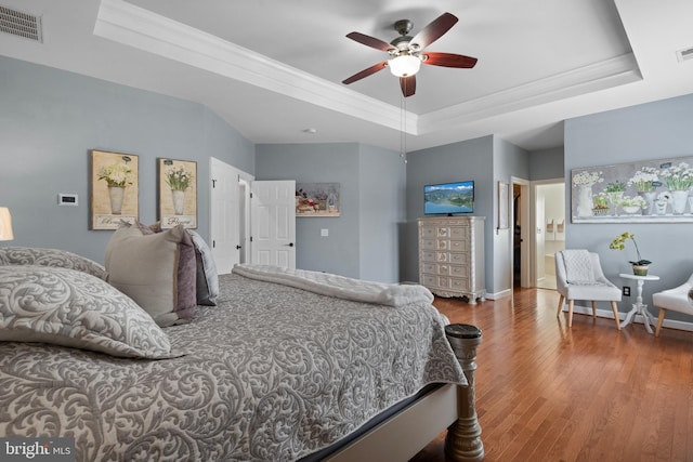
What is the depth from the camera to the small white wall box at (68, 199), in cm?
293.2
